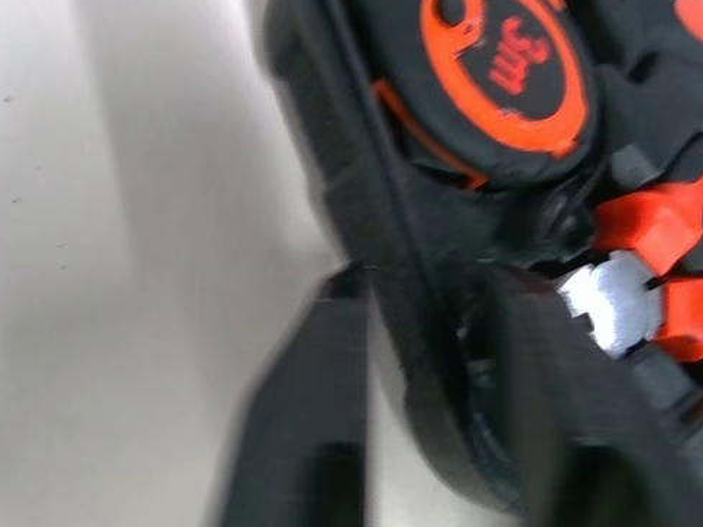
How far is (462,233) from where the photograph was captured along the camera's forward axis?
0.358 feet

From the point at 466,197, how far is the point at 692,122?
69 mm

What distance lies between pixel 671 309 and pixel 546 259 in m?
0.031

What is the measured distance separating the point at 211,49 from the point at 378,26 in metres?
0.047

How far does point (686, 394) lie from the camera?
4.86 inches

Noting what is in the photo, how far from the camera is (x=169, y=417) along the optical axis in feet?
0.369

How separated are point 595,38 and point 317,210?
0.081 metres

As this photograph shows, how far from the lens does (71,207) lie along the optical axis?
0.378 ft

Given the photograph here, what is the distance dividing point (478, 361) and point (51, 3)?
0.115 metres

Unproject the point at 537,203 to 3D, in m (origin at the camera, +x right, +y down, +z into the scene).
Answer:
(0.039, -0.013, 0.118)

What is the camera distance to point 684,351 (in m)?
0.122

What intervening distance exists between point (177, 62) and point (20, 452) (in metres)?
0.085

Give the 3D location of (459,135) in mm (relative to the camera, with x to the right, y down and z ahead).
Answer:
(20, -24, 106)

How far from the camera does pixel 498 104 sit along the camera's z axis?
0.366ft

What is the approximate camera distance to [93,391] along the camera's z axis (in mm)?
109

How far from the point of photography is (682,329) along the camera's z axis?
0.393 feet

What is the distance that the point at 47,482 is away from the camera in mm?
104

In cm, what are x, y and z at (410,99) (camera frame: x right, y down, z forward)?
(1.1, -3.0, 10.4)
